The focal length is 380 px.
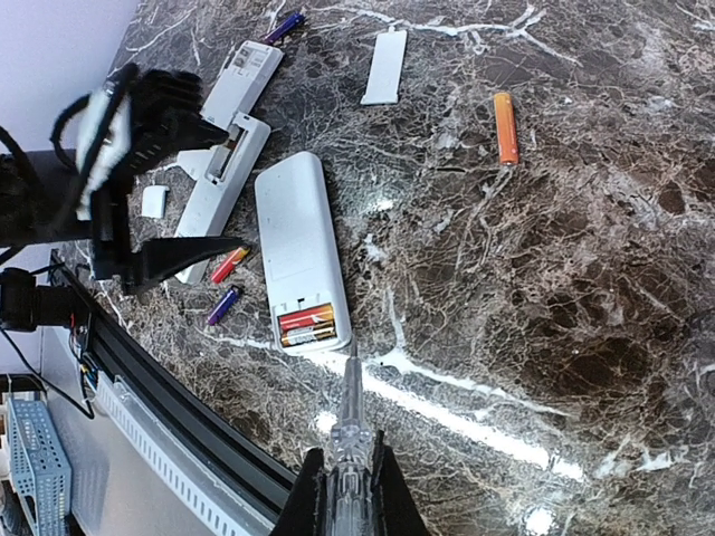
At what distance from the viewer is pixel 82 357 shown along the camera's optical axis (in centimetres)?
45.8

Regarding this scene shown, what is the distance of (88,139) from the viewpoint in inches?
5.63

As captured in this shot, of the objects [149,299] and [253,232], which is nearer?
[253,232]

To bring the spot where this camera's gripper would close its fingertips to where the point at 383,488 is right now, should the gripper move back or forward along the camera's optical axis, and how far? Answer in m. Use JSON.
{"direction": "back", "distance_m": 0.022}

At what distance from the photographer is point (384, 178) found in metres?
0.23

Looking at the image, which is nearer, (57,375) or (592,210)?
(592,210)

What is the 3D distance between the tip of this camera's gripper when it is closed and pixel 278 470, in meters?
0.20

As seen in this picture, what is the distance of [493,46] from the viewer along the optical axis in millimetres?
201

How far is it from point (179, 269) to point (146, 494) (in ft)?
1.09

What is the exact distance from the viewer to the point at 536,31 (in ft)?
0.61

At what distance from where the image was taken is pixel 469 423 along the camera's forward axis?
0.19 m

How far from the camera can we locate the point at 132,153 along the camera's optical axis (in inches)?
5.35

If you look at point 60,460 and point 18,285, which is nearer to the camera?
point 18,285

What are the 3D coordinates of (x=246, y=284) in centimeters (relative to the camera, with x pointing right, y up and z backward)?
(-7.8, -1.2, -29.0)

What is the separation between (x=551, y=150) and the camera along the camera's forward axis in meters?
0.18

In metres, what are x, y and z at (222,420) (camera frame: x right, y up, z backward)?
(-0.105, -0.128, -0.294)

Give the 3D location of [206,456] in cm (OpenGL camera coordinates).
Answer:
(-12.8, -16.9, -30.2)

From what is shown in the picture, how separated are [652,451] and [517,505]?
0.261 ft

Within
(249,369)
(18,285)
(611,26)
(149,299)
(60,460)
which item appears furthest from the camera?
(60,460)

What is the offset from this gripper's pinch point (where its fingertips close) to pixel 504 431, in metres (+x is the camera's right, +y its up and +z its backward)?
(0.084, -0.035, -0.088)

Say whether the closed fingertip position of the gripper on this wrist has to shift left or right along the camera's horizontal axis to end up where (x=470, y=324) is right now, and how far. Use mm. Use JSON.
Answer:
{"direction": "right", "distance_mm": 66}

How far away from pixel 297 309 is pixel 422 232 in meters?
0.09

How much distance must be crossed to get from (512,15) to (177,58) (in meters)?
0.40

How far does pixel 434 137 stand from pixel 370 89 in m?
0.06

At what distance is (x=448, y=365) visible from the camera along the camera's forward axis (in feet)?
0.66

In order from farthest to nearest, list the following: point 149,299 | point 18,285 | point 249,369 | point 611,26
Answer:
point 18,285 → point 149,299 → point 249,369 → point 611,26
